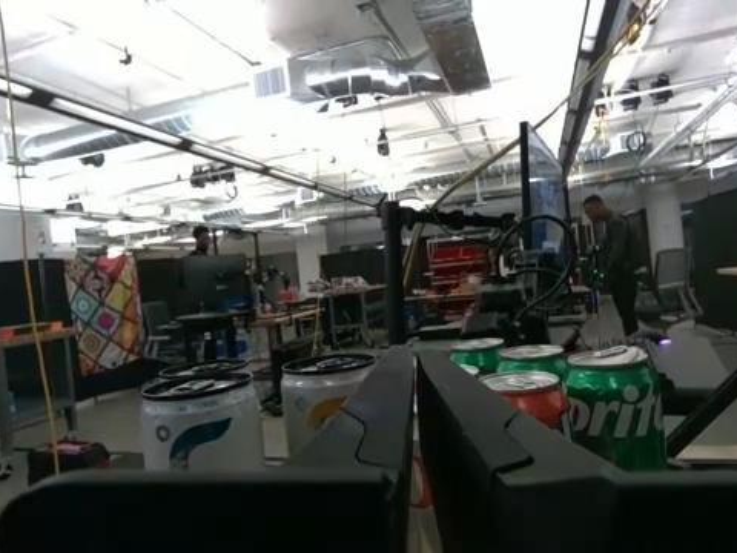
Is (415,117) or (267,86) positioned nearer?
(267,86)

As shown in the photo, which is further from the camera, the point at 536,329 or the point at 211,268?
the point at 211,268

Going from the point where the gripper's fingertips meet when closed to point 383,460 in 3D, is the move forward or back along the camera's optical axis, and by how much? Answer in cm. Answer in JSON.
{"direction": "back", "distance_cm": 5.0}

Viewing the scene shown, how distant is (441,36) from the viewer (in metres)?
3.53

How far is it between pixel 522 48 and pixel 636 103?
1949 millimetres

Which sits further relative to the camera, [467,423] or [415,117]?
[415,117]

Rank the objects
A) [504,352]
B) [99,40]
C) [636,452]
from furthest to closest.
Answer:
[99,40] > [504,352] > [636,452]

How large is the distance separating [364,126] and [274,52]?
1509 millimetres

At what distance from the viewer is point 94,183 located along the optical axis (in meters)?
5.33

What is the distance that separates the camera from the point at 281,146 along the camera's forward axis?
5377 mm

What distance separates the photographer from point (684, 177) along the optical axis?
517.3cm

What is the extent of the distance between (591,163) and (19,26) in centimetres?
525.4

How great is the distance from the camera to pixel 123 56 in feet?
12.36

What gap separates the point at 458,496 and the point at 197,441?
17.7cm

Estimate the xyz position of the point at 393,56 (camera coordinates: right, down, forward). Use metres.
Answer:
(0.207, -1.805, 4.083)

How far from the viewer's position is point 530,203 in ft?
3.66

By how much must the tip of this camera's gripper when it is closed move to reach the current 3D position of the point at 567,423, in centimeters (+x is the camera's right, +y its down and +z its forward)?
(11.6, 7.3, 20.3)

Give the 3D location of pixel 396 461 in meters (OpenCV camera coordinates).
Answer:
(0.003, 0.022, 0.060)

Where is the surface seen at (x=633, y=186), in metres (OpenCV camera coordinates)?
(2.859, -0.969, 5.352)

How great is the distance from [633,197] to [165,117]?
4.78m

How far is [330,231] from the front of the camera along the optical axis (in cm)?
577.0

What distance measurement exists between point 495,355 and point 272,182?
534.6 cm

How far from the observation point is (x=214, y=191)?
217.92 inches

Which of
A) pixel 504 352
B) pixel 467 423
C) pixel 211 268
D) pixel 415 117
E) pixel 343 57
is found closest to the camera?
pixel 467 423

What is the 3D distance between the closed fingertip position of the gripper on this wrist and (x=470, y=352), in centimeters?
37.3

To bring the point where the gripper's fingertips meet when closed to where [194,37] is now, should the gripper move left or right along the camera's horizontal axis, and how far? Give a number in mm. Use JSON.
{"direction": "left", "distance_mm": 1310}

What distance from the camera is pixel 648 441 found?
1.107ft
